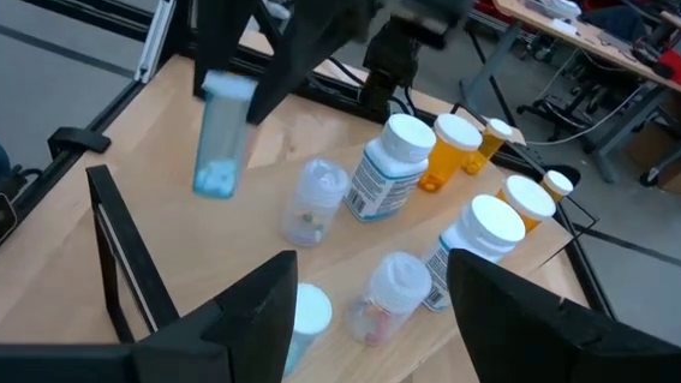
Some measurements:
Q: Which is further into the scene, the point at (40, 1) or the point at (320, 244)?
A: the point at (40, 1)
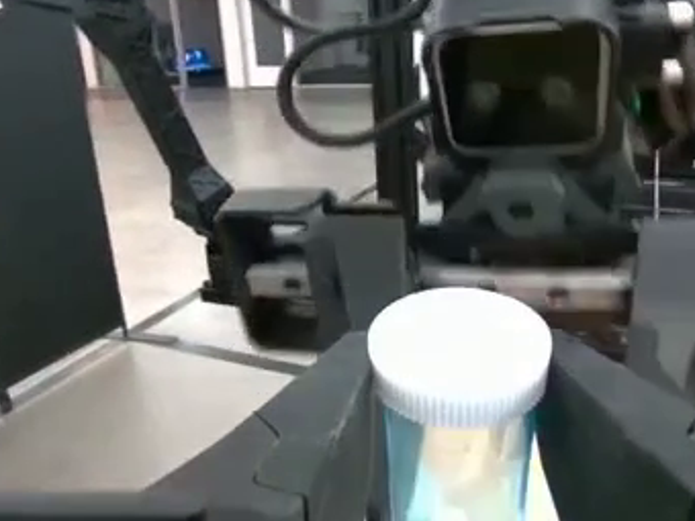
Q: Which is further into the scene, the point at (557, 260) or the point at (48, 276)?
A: the point at (48, 276)
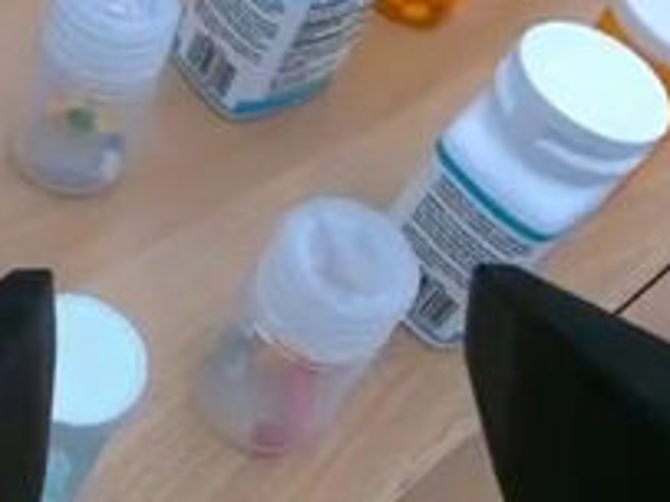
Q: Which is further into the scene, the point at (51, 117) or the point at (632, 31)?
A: the point at (632, 31)
